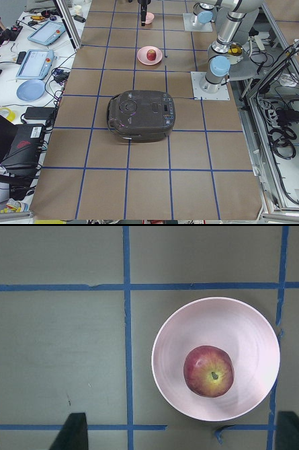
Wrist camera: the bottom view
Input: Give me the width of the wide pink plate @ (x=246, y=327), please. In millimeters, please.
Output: The wide pink plate @ (x=246, y=327) measures 194 millimeters across.
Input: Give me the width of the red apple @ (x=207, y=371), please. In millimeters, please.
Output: The red apple @ (x=207, y=371) measures 70 millimeters across.
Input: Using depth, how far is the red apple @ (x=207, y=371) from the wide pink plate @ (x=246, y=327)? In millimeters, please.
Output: Going straight from the red apple @ (x=207, y=371) to the wide pink plate @ (x=246, y=327) covers 105 millimeters.
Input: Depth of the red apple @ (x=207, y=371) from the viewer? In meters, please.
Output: The z-distance from the camera to the red apple @ (x=207, y=371) is 0.436 meters.
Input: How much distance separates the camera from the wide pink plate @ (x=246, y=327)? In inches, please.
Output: The wide pink plate @ (x=246, y=327) sits 19.1 inches from the camera.
